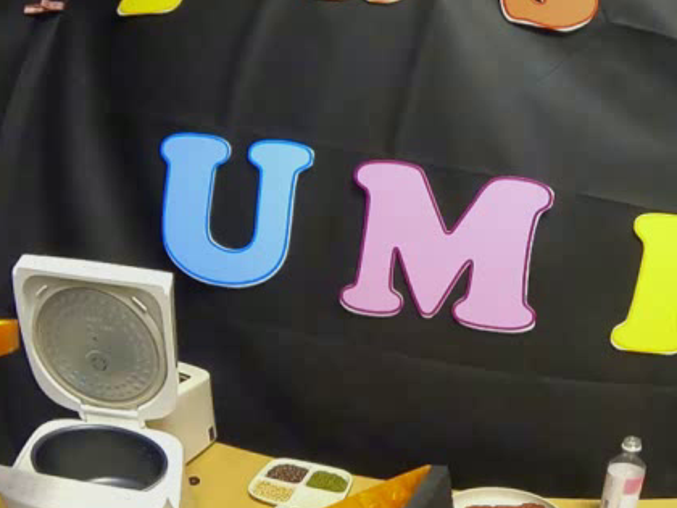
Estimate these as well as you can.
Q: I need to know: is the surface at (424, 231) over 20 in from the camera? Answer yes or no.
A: yes
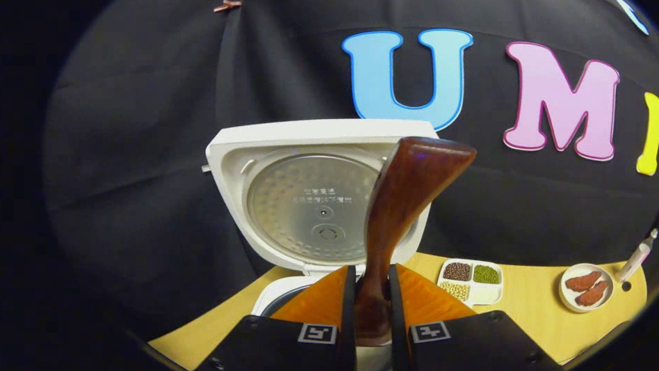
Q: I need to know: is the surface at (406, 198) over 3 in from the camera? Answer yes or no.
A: yes
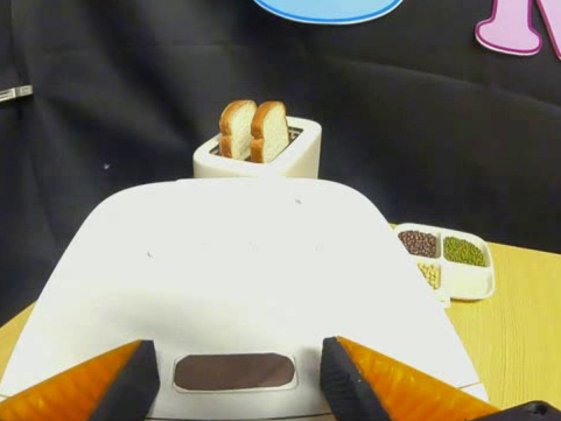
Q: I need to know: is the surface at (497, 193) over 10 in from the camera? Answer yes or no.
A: yes
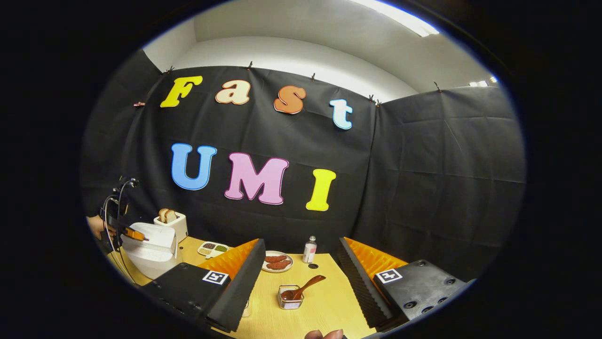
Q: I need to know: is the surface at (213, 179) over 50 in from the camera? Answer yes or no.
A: no
